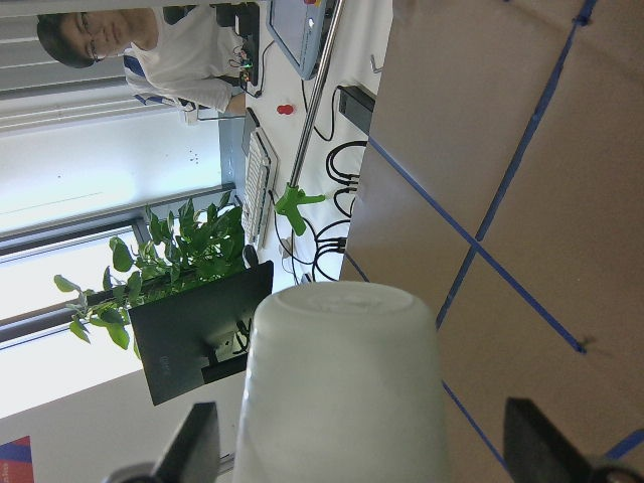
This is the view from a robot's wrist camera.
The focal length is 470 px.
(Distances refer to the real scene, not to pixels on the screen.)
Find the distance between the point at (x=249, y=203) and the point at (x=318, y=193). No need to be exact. 48 centimeters
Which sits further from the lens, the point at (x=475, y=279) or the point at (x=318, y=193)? The point at (x=318, y=193)
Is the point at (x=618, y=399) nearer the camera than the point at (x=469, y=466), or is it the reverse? The point at (x=618, y=399)
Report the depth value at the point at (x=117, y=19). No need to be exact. 133 centimeters
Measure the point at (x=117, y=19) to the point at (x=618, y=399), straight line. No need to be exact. 147 centimeters
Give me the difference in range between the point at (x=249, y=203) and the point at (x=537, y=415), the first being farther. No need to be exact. 134 centimeters
